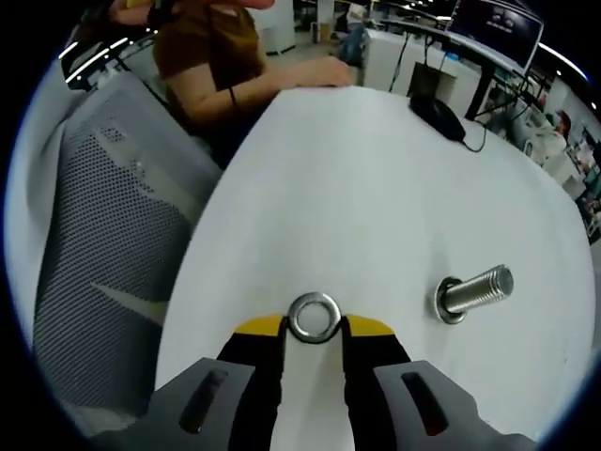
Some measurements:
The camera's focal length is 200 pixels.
distance from the point at (251, 158) to the point at (411, 144)? Report lengths in inches. Just the number. -> 7.7
From where this photo was taken, how far away is the point at (411, 144)? Report lengths in inches. Just the number. -> 8.3
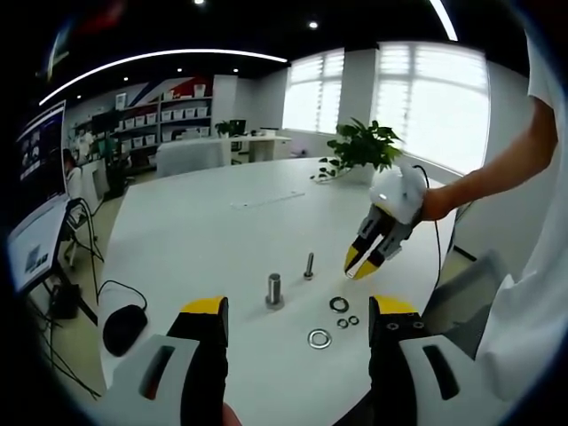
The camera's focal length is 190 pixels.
distance from the point at (224, 285) to the point at (447, 159)? Report lengths in inches. Just the number. -> 108.9
From where this photo was taken, how far away is the point at (347, 174)? Report lengths in inches. Just the number. -> 40.0
